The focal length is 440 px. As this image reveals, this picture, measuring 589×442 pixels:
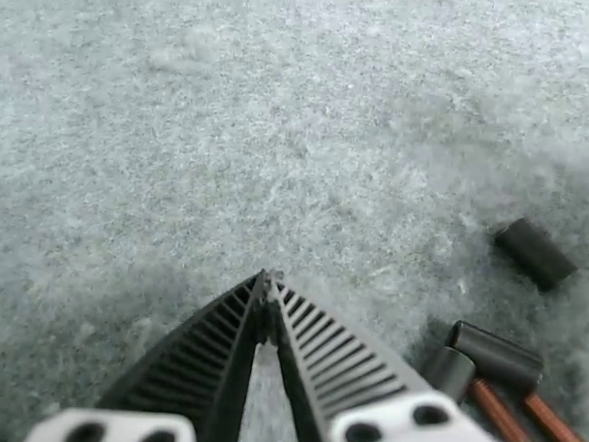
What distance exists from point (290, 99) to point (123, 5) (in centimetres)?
14.6

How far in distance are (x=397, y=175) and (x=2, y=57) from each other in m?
0.247

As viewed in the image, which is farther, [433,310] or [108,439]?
[433,310]

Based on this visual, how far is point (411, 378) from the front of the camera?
0.275 feet

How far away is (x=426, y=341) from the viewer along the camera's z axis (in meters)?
0.183

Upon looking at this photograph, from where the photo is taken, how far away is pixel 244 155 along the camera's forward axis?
0.767ft

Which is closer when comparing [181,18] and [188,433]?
[188,433]

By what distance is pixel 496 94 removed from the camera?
28.0cm

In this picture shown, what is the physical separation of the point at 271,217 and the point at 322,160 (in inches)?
1.86

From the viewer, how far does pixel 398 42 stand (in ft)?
0.998

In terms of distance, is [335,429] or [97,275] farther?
[97,275]

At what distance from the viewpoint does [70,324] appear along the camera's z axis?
0.576ft

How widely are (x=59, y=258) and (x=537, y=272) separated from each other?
0.212 m

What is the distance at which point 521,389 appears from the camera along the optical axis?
165 millimetres

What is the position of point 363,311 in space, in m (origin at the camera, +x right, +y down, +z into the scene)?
(0.030, 0.039, 0.189)

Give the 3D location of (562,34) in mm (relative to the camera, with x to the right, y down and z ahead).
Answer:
(200, -139, 327)

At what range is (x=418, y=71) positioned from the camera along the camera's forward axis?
0.287 metres

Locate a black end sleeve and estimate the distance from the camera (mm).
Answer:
(496, 352), 168 mm
